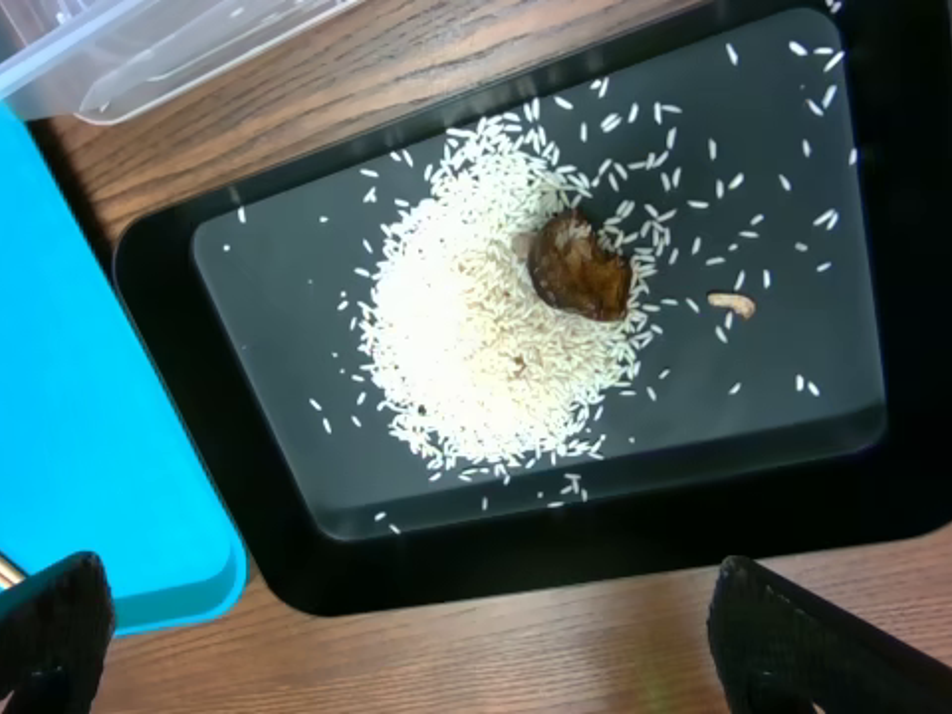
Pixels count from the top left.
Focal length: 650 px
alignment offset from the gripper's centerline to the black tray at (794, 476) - Right: 15.4 cm, down: 8.0 cm
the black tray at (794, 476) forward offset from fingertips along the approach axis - 14.2 cm
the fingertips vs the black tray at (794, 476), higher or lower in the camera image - Lower
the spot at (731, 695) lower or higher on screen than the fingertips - Lower
